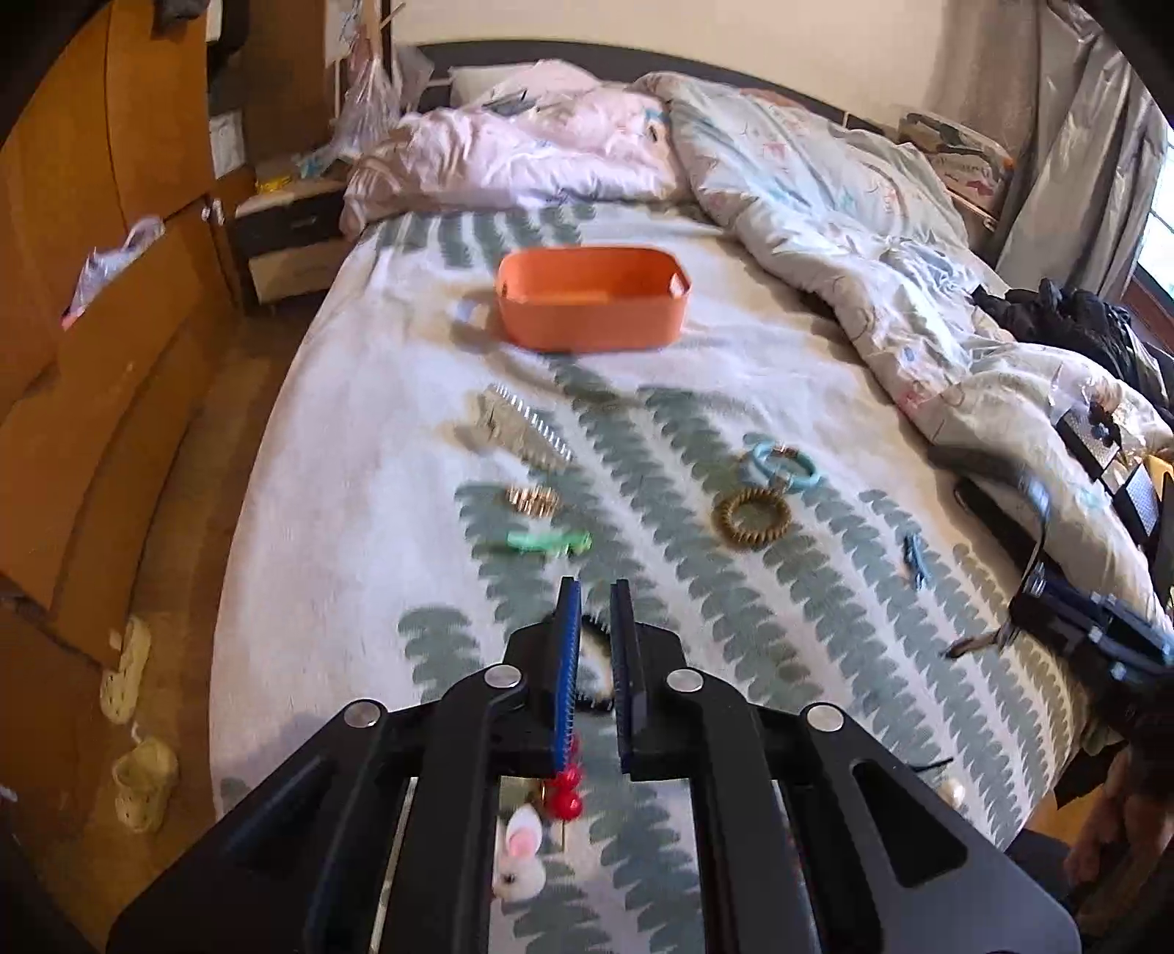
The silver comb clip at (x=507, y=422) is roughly 3.8 cm across.
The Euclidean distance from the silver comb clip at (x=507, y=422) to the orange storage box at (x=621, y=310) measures 16.5 cm.
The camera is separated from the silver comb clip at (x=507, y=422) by 35.6 cm.
